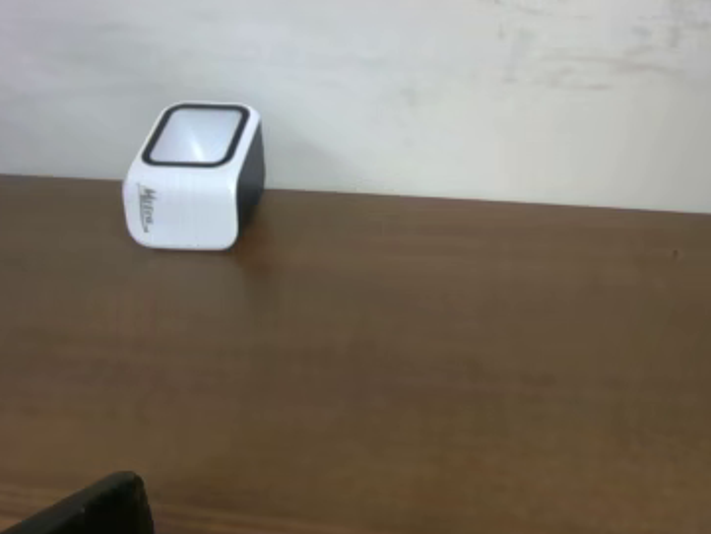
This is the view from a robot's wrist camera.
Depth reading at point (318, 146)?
63 centimetres
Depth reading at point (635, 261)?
50 centimetres
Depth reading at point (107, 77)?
65 centimetres
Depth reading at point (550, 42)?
54 centimetres
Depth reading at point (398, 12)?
56 centimetres
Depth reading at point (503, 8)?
53 centimetres
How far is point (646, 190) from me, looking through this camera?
58 centimetres
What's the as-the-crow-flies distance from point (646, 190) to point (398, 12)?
28 centimetres
